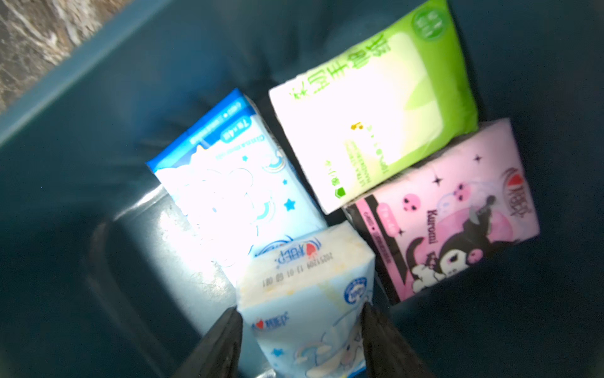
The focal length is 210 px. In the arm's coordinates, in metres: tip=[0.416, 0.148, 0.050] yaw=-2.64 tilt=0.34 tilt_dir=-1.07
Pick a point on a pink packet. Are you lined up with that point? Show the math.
Pink packet: pixel (437, 219)
Going straight down, the gripper lands at: (300, 314)
Offset right in the picture: about 0.056 m
Offset up in the picture: about 0.042 m
Picture right, in the arm's axes = (cos(yaw), sin(yaw)) = (cos(-2.64), sin(-2.64)) = (-0.877, -0.481)
Picture up, in the arm's axes = (-sin(yaw), cos(yaw)) = (0.481, -0.877)
Move = offset right * picture right + offset up * picture up = 0.056 * (-0.877, -0.481) + 0.042 * (0.481, -0.877) = (-0.029, -0.064) m
Goal = tip + move = (0.416, 0.148) + (-0.029, -0.064) = (0.387, 0.084) m
Length of the move = sqrt((-0.029)^2 + (-0.064)^2) = 0.070 m
Lined up (within 0.02 m)? 0.070 >= 0.02, so no
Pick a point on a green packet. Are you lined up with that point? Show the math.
Green packet: pixel (376, 108)
Going straight down, the gripper lands at: (300, 314)
Offset right in the picture: about 0.028 m
Offset up in the picture: about 0.083 m
Picture right, in the arm's axes = (cos(yaw), sin(yaw)) = (cos(-2.64), sin(-2.64)) = (-0.877, -0.481)
Picture up, in the arm's axes = (-sin(yaw), cos(yaw)) = (0.481, -0.877)
Move = offset right * picture right + offset up * picture up = 0.028 * (-0.877, -0.481) + 0.083 * (0.481, -0.877) = (0.015, -0.086) m
Goal = tip + move = (0.416, 0.148) + (0.015, -0.086) = (0.431, 0.062) m
Length of the move = sqrt(0.015^2 + (-0.086)^2) = 0.087 m
Lined up (within 0.02 m)? 0.087 >= 0.02, so no
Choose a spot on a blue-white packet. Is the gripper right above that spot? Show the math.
Blue-white packet: pixel (225, 172)
Going straight down, the gripper lands at: (300, 314)
Offset right in the picture: about -0.033 m
Offset up in the picture: about 0.059 m
Picture right, in the arm's axes = (cos(yaw), sin(yaw)) = (cos(-2.64), sin(-2.64)) = (-0.877, -0.481)
Picture up, in the arm's axes = (-sin(yaw), cos(yaw)) = (0.481, -0.877)
Move = offset right * picture right + offset up * picture up = -0.033 * (-0.877, -0.481) + 0.059 * (0.481, -0.877) = (0.057, -0.036) m
Goal = tip + move = (0.416, 0.148) + (0.057, -0.036) = (0.473, 0.112) m
Length of the move = sqrt(0.057^2 + (-0.036)^2) = 0.067 m
Lined up (within 0.02 m)? 0.067 >= 0.02, so no
